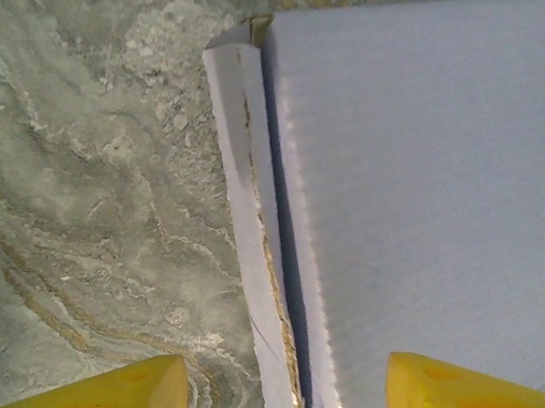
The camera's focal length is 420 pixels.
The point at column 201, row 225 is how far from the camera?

0.125 metres.

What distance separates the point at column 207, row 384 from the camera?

0.138 metres.

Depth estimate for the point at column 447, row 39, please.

0.110 metres.

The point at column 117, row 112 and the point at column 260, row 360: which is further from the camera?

The point at column 260, row 360.

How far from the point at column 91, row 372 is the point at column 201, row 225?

0.052 metres.

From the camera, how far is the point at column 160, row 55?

0.109 metres.

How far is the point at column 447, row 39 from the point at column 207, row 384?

0.126 metres.

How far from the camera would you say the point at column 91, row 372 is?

0.119 metres.

